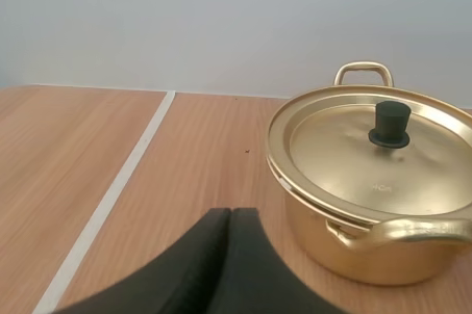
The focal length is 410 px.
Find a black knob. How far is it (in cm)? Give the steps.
Position in the image: (390, 124)
Edges: (387, 148), (391, 100)
Size in the image = √((391 - 387)² + (148 - 100)²) = 48 px
True size ≈ 3.3 cm
Distance from the camera = focal length × true size / size in the image = 410 × 3.3 / 48 = 28.2 cm
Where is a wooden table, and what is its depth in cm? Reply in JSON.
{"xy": [24, 164], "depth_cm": 36.8}
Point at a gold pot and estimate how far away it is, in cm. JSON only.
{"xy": [388, 247], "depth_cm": 21.0}
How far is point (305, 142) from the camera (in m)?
0.29
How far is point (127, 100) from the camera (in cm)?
48.0
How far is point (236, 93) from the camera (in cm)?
49.8
